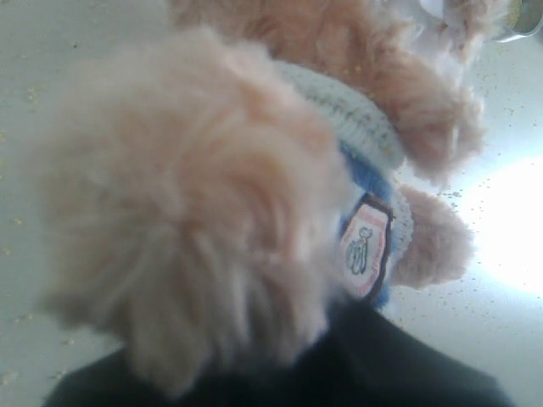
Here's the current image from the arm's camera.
depth reading for the spot at pixel (144,28) (inches): 8.1
straight-line distance the spot at pixel (144,28) to the spot at pixel (19,91) (inches): 2.5
the spot at pixel (480,181) vs the spot at pixel (103,15) depth delta (inches): 7.8
the spot at pixel (517,371) depth (from camera) (inches): 16.5
